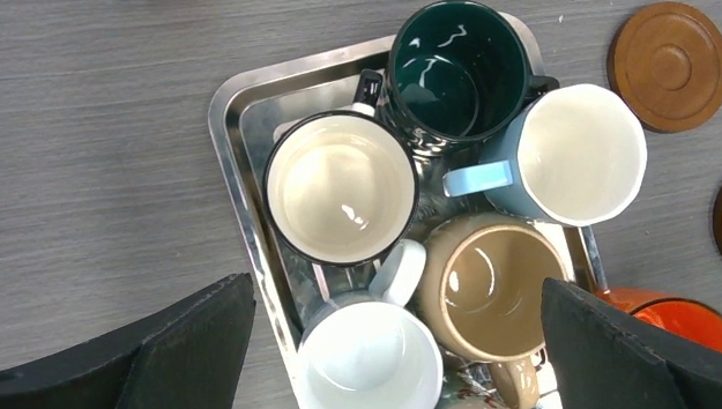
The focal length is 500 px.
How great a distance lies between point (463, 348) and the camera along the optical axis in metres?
0.29

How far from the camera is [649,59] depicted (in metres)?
0.40

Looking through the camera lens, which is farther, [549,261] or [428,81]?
[428,81]

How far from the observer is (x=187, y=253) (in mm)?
372

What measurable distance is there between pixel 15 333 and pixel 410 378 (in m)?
0.28

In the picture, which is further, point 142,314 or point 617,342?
point 142,314

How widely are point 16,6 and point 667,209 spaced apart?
520mm

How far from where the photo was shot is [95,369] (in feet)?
0.26

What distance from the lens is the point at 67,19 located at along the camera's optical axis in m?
0.37

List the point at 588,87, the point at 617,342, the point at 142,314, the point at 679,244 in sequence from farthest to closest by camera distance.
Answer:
1. the point at 679,244
2. the point at 142,314
3. the point at 588,87
4. the point at 617,342

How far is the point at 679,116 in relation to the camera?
0.40 m

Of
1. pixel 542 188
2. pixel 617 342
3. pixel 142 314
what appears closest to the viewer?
pixel 617 342

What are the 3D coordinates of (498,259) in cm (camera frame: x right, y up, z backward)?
(10.2, -4.1, -36.2)

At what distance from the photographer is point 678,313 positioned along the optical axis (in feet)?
0.92

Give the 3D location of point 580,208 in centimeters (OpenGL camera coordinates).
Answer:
(13.3, -0.2, -29.3)

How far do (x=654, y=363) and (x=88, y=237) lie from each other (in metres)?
0.38

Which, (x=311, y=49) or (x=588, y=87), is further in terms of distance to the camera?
(x=311, y=49)

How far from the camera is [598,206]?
289 mm

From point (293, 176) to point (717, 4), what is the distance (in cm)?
39.8

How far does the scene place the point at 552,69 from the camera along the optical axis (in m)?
0.40

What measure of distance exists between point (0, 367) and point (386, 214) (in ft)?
0.95

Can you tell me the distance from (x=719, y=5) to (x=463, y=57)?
0.25m

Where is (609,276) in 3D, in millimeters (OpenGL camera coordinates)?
(208, -60, -399)
